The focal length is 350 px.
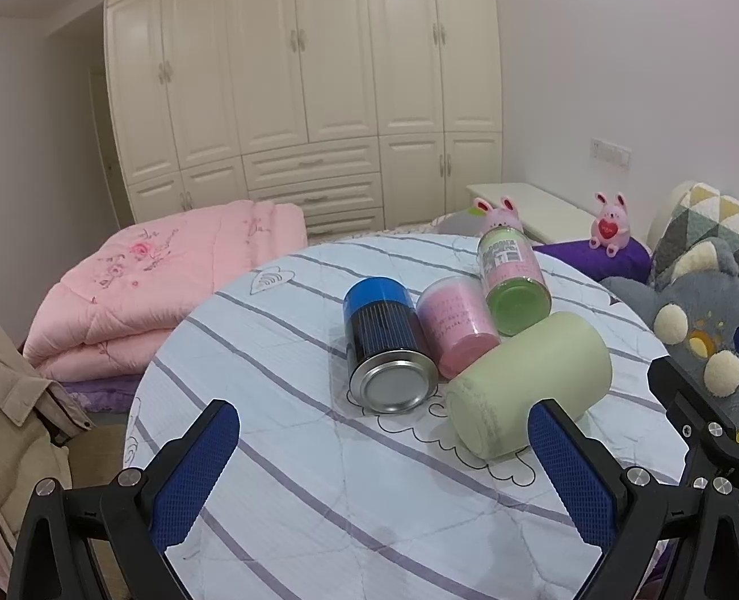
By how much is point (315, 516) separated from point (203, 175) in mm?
2043

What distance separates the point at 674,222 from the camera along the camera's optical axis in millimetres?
661

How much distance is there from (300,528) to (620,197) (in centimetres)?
95.9

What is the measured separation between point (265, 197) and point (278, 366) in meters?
1.817

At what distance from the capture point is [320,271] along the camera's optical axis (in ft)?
1.515

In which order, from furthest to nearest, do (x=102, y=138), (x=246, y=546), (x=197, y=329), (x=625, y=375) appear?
(x=102, y=138) > (x=197, y=329) > (x=625, y=375) > (x=246, y=546)

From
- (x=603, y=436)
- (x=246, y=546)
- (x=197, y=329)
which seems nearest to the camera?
(x=246, y=546)

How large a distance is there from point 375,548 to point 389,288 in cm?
20.5

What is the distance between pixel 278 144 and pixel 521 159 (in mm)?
1392

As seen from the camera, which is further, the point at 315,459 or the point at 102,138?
the point at 102,138

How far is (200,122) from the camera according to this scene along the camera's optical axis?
5.324ft

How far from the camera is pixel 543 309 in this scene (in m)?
0.297

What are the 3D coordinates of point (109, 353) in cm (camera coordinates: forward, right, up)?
(75.0, -70.7, -14.3)

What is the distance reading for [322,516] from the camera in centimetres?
18.4

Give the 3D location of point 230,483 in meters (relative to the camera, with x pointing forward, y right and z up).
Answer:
(0.205, -0.097, -0.127)

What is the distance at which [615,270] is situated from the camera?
2.363 ft

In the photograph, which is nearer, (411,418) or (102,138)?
(411,418)

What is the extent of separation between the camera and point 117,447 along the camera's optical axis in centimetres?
53.9

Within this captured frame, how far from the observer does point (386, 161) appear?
1.930 metres

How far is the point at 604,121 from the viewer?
104.0 cm

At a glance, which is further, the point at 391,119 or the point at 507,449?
the point at 391,119

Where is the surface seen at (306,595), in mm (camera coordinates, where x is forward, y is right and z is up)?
(138, -36, -161)

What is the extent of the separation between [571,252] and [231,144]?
1.775 m
